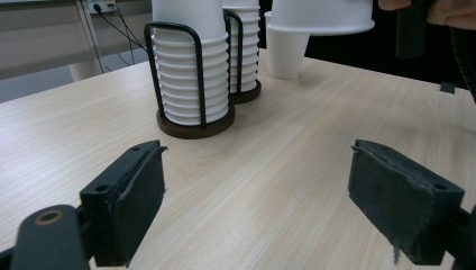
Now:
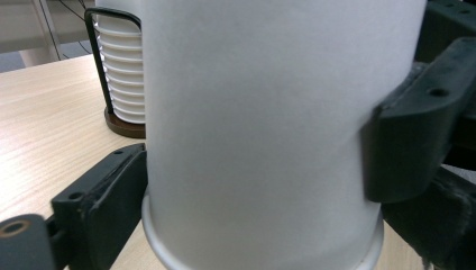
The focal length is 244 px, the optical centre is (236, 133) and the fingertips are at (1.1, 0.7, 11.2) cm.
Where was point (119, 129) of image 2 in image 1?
[171, 131]
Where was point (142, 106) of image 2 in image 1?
[193, 109]
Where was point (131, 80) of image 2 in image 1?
[183, 85]
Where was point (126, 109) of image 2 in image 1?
[177, 112]
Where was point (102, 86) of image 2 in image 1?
[156, 91]
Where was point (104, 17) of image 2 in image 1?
[161, 30]
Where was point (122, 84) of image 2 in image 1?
[175, 89]
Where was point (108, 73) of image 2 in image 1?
[161, 80]
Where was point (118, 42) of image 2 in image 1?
[172, 51]
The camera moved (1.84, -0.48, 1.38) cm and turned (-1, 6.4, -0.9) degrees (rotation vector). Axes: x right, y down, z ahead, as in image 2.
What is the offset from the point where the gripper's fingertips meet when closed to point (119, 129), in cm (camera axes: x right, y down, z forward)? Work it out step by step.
Match in image 1: (171, 131)
Lens distortion: small
Corrected for the turn = (171, 131) rotated by (1, -6.4, 0.9) degrees = (141, 125)
Disparity in x = 141 - 119 = 22 px
Pixels from centre = 141 - 236 = -95 px
Depth = (focal length · move right - pixels from centre · move ahead) / disparity = (244 · 1.84 - (-95) · 1.38) / 22 = (448.96 - (-131.1)) / 22 = 580.06 / 22 = 26.4 cm
Right of the camera = (x - centre x) · depth / focal length = (119 - 236) · 26.4 / 244 = -12.7 cm
Down from the camera = (y - centre y) · depth / focal length = (129 - 133) · 26.4 / 244 = -0.4 cm
Offset = (right, down, depth) - fingertips = (-12.7, -0.4, 26.4) - (1.1, 0.7, 11.2) = (-13.8, -1.1, 15.2) cm
If I closed now, would that point be between the fingertips? no
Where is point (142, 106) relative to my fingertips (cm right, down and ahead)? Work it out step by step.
Match in image 1: (193, 109)
Lens distortion: small, but the point shifts too little to triangulate reliably
Depth ≈ 25.5 cm
Right of the camera ≈ -10.0 cm
Down from the camera ≈ -2.9 cm
Offset = (right, down, depth) - fingertips = (-10.0, -2.9, 25.5) - (1.1, 0.7, 11.2) = (-11.1, -3.6, 14.3) cm
If I closed now, would that point be between the fingertips? no
